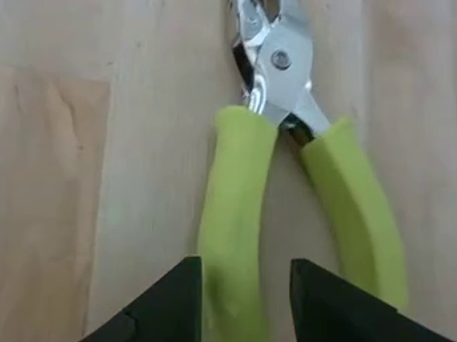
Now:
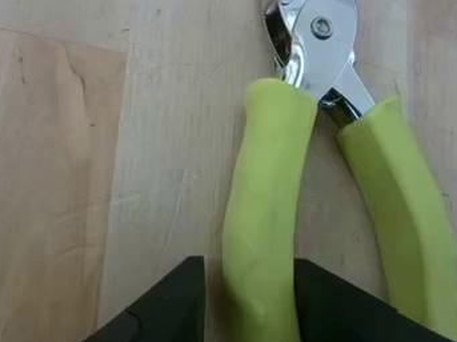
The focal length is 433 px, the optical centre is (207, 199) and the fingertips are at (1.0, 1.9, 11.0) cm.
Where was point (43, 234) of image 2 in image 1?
[38, 244]
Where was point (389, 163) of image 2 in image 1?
[343, 176]
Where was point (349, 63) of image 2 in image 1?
[306, 89]
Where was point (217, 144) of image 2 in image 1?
[192, 163]
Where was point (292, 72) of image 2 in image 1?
[256, 99]
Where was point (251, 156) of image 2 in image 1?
[221, 173]
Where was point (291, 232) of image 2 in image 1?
[255, 239]
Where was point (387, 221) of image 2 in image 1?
[343, 227]
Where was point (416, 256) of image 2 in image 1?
[368, 256]
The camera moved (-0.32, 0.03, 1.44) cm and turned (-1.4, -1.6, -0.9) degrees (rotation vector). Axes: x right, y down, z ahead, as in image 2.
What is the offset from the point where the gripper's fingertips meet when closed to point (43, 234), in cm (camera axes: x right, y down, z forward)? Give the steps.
Match in image 1: (38, 244)
Lens distortion: small
With the camera's turn undone = (38, 244) rotated by (1.4, 1.6, 0.9) degrees = (52, 230)
Parallax in x = 52 - 43 = 9 px, too small to triangulate
Depth ≈ 10.0 cm
Right of the camera = (x - centre x) * depth / focal length = (43 - 207) * 10.0 / 433 = -3.8 cm
Down from the camera = (y - centre y) * depth / focal length = (234 - 199) * 10.0 / 433 = 0.8 cm
From the fingertips = (right, down, depth) - fingertips = (-3.8, 0.8, 10.0) - (1.0, 1.9, 11.0) = (-4.8, -1.1, -1.0) cm
Between the fingers? maybe
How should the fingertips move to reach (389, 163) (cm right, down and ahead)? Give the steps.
Match in image 1: (343, 176)
Lens distortion: small
With the camera's turn undone = (343, 176) rotated by (1.4, 1.6, 0.9) degrees = (357, 167)
Parallax in x = 357 - 389 = -32 px
Pixels from centre = 357 - 207 = 150 px
Depth = (focal length * move right - pixels from centre * move ahead) / parallax = (433 * (-0.32) - 150 * 1.44) / (-32) = (-138.56 - 216) / (-32) = -354.56 / (-32) = 11.1 cm
Right of the camera = (x - centre x) * depth / focal length = (389 - 207) * 11.1 / 433 = 4.7 cm
Down from the camera = (y - centre y) * depth / focal length = (163 - 199) * 11.1 / 433 = -0.9 cm
From the fingertips = (right, down, depth) - fingertips = (4.7, -0.9, 11.1) - (1.0, 1.9, 11.0) = (3.7, -2.8, 0.1) cm
Between the fingers? no
